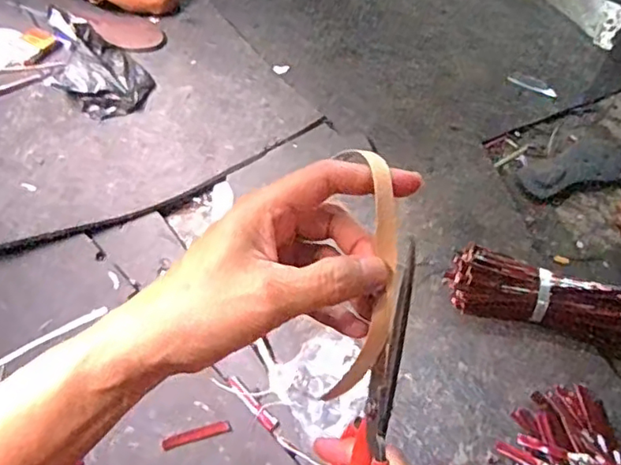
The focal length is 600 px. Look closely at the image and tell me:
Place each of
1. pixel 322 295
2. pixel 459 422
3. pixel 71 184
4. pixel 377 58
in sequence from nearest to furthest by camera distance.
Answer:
pixel 322 295, pixel 459 422, pixel 71 184, pixel 377 58

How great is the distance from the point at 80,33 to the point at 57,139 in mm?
213

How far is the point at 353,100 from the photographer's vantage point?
1090 millimetres

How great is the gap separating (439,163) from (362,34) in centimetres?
37.7

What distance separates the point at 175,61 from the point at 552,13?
818 mm

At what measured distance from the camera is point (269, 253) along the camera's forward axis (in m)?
0.29

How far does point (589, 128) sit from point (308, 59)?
54.3cm

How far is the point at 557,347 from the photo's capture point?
2.607ft

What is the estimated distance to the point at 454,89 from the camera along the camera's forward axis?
112.9cm

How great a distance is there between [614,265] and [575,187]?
0.16 meters

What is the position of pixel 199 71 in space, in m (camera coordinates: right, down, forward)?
(-0.214, -0.312, 1.156)

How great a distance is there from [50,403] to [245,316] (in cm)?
10.3

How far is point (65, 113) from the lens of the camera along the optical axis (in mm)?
1078

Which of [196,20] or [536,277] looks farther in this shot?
[196,20]

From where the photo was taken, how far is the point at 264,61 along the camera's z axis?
1160mm

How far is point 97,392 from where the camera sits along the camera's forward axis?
0.29 metres

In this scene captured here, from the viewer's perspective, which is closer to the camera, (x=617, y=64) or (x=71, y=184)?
(x=71, y=184)

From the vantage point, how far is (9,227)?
2.908 ft

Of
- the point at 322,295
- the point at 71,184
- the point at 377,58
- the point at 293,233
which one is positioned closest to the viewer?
the point at 322,295

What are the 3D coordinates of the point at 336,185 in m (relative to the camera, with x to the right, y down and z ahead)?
(0.013, -0.024, 0.306)

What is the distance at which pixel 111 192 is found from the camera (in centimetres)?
96.4

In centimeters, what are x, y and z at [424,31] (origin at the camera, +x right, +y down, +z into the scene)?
(23.4, -41.3, 122.2)

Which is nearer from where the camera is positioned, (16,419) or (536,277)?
(16,419)
